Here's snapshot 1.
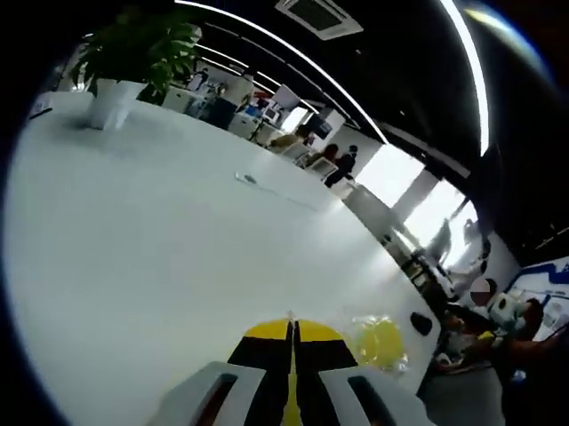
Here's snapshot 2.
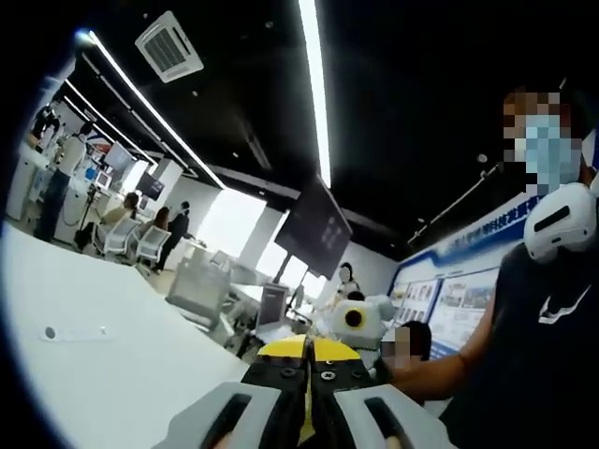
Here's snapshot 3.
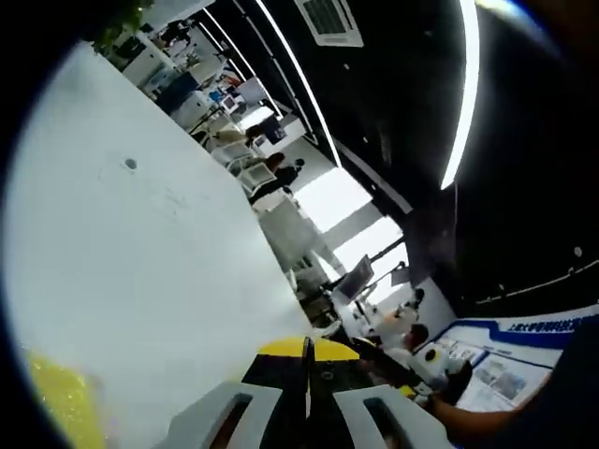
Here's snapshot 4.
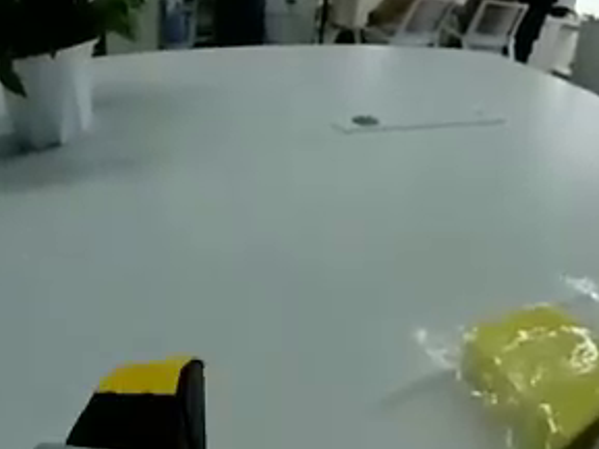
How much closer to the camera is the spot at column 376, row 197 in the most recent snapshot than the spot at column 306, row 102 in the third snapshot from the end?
59.3 inches.
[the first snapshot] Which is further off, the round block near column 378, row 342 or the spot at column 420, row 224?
The spot at column 420, row 224.
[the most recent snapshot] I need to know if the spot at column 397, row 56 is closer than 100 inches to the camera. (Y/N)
Y.
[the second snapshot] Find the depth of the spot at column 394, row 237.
150.0 inches.
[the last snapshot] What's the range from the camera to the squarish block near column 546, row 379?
7.8 inches.
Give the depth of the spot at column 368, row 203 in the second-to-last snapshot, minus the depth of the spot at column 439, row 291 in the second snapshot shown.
124.7 inches.
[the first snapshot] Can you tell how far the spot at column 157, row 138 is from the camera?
13.3 inches.
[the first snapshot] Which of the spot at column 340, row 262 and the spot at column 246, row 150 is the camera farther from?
The spot at column 246, row 150.
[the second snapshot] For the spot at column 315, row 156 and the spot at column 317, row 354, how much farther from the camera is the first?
114.3 inches.
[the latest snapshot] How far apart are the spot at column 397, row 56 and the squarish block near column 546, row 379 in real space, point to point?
38.8 inches.
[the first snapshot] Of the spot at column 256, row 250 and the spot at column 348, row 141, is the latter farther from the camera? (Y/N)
Y.
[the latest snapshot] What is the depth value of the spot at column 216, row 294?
12.8 inches.
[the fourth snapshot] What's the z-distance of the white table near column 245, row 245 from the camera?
14.7 inches.
